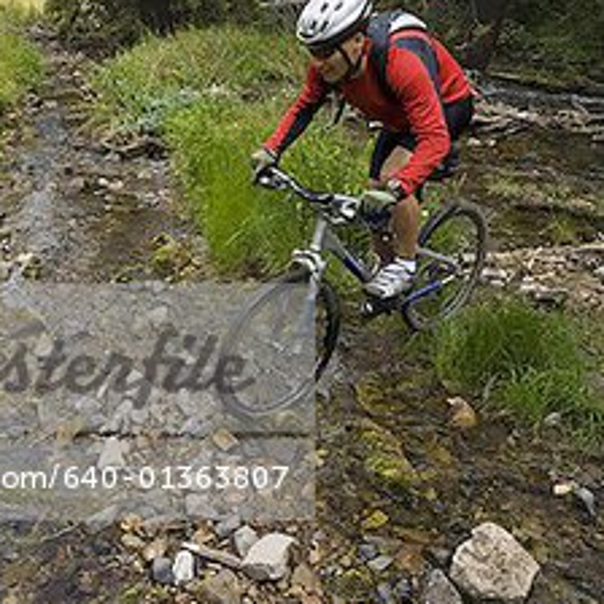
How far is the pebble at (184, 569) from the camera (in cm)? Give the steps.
Edges: (183, 548), (183, 585)
Actual size ≈ 19.2 cm
Apparent size = 585 − 548 = 37 px
Focal length ≈ 700 px
Depth = focal length × actual size / apparent size = 700 × 19.2 / 37 = 363.2 cm
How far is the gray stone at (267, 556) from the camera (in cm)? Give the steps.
Edges: (242, 558), (290, 558)
Actual size ≈ 25.0 cm
Apparent size = 290 − 242 = 48 px
Depth = focal length × actual size / apparent size = 700 × 25.0 / 48 = 364.6 cm
